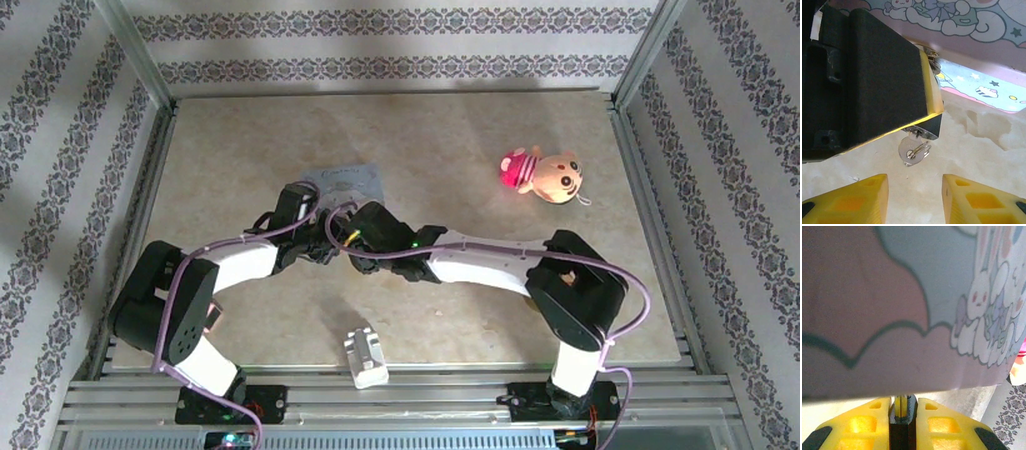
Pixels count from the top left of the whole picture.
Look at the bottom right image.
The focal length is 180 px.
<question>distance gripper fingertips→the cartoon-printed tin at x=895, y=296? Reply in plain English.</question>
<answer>Right now, the cartoon-printed tin at x=895, y=296 is 6 cm from the gripper tips.</answer>
